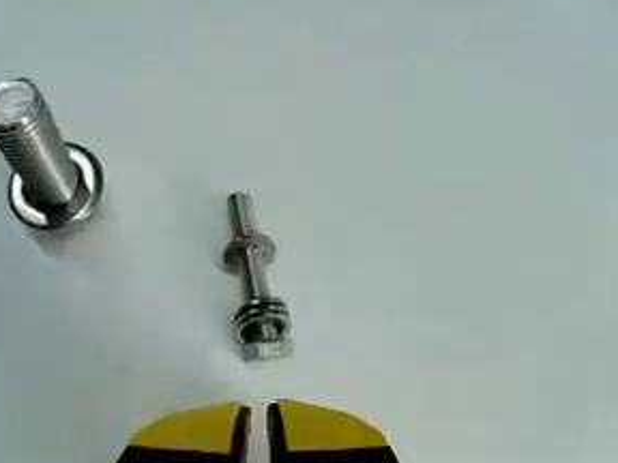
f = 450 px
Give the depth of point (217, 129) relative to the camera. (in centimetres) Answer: 18.7 cm
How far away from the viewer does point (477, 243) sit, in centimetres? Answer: 19.6 cm
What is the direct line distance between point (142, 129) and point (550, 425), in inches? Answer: 8.9 in
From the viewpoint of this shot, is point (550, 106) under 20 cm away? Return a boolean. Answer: False
